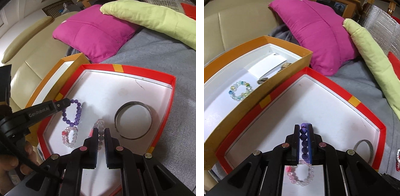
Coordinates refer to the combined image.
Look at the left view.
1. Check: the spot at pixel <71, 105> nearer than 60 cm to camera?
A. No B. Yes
B
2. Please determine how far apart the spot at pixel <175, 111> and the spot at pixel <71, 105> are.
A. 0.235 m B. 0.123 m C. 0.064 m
A
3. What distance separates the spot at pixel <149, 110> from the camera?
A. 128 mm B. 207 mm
A
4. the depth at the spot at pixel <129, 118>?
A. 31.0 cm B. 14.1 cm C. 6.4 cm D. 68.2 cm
B
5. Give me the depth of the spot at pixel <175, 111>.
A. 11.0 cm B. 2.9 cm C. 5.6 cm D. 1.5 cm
A
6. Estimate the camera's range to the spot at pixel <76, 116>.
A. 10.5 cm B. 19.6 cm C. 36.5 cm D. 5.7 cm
B
